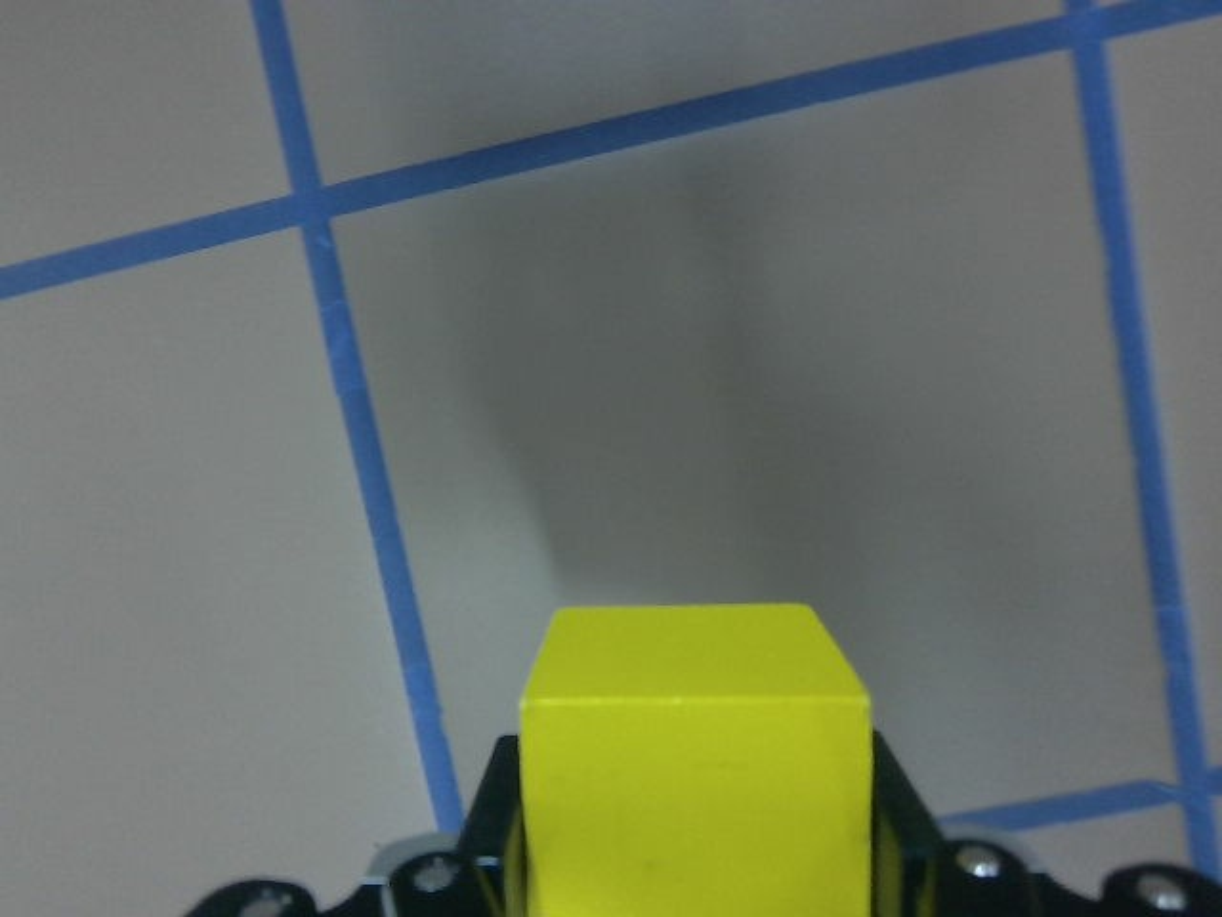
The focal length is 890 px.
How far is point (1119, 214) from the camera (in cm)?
26.6
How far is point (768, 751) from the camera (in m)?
0.130
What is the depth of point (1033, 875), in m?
0.109
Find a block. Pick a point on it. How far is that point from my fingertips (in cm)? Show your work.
Where the fingertips would meet: pixel (684, 779), depth ≈ 16.0 cm
Block: pixel (697, 734), depth ≈ 13.0 cm
Forward = object depth − fingertip depth = 13.0 − 16.0 = -3.0 cm
Right of the fingertips ≈ 0.0 cm
Down from the fingertips ≈ -1.8 cm
Distance = √(forward² + right² + down²) = √((-3.0)² + 0.0² + (-1.8)²) = 3.5 cm
